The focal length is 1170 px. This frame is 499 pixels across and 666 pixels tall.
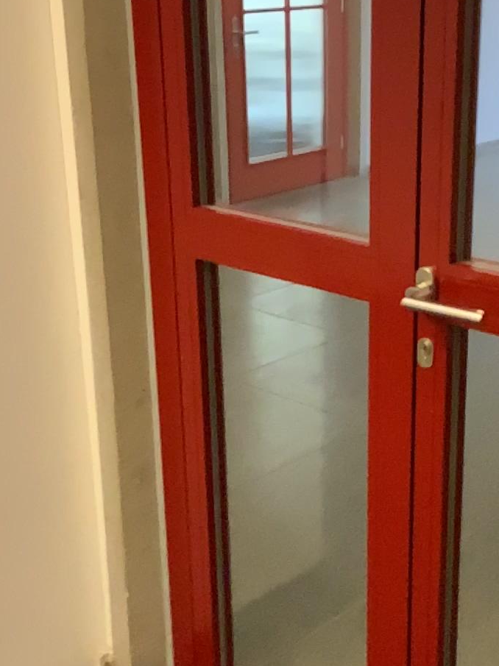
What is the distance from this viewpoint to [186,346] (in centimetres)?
214

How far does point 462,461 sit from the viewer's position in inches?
143

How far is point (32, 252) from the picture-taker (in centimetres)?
221

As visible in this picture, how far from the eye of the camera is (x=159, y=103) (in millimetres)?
2036

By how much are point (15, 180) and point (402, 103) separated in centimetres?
80

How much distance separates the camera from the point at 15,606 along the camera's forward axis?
7.69 feet

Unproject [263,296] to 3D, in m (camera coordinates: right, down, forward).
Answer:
(0.03, -0.08, 2.71)

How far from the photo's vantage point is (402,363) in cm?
176

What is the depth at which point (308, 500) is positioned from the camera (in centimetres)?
316

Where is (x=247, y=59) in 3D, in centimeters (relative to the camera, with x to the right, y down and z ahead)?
(0, -58, 250)

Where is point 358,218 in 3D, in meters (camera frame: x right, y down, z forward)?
(0.17, -0.18, 1.81)

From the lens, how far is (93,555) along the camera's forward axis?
241 centimetres

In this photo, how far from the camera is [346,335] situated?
289cm
